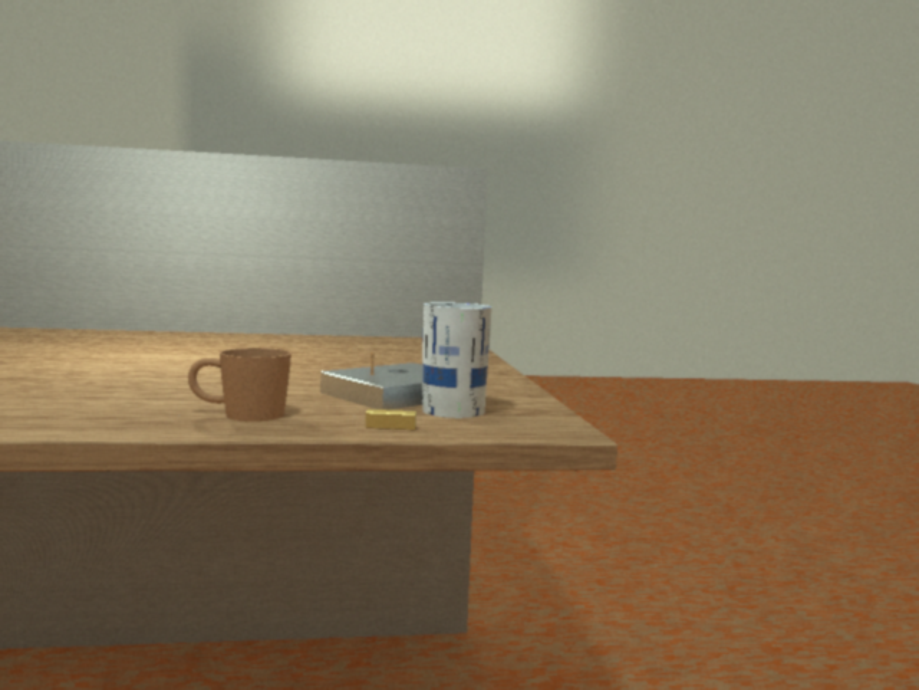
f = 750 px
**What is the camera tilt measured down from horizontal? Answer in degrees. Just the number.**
7

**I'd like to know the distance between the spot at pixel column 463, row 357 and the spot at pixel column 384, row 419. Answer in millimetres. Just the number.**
125

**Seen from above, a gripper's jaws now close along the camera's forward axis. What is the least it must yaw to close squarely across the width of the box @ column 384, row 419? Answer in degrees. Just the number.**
1

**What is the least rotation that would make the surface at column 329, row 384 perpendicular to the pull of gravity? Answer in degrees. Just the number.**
90

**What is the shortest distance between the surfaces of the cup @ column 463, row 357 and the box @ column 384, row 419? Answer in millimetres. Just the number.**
63

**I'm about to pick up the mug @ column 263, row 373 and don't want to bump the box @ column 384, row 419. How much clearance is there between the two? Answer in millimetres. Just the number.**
99

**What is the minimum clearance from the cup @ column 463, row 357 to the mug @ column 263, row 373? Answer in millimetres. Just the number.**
157

